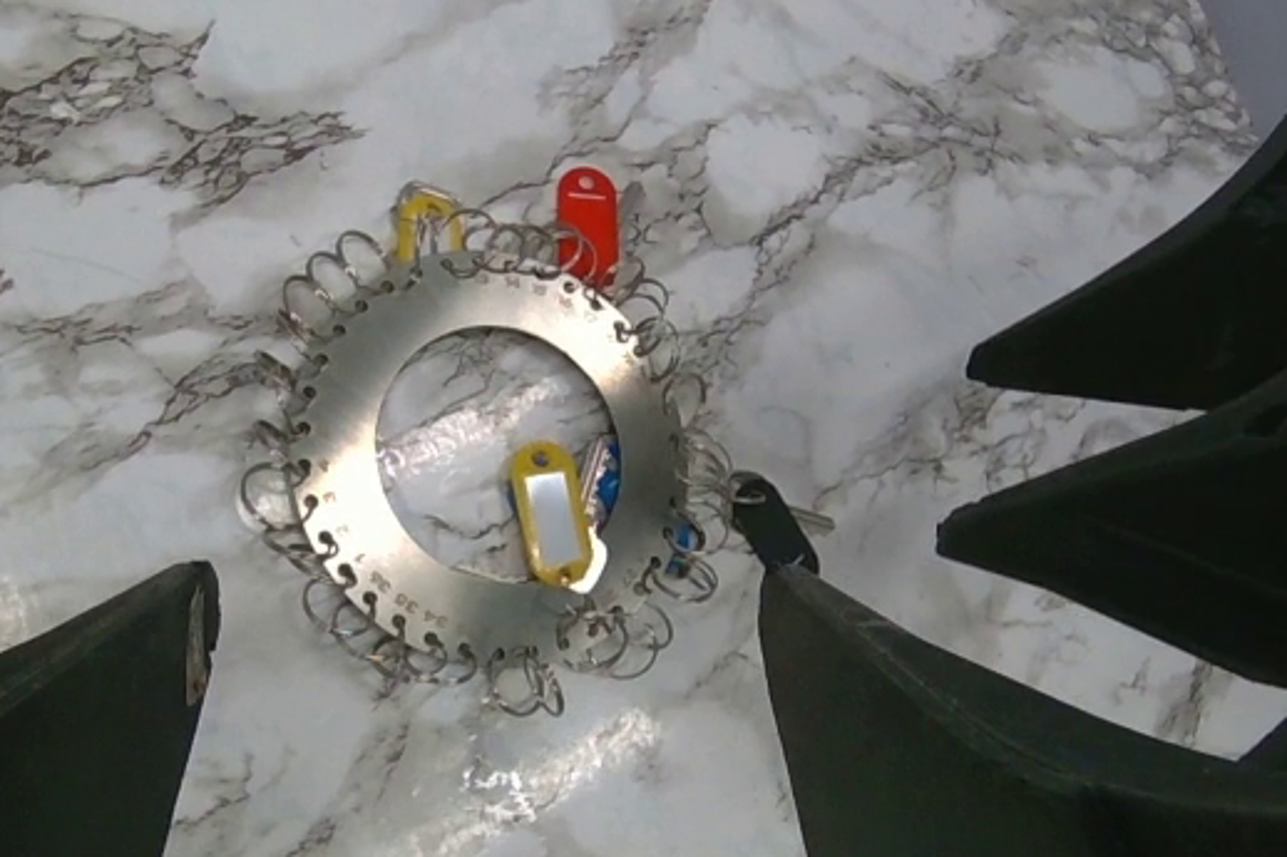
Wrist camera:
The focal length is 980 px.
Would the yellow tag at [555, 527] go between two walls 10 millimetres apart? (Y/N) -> N
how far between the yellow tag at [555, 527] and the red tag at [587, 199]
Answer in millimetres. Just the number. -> 125
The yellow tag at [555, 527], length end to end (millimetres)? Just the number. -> 49
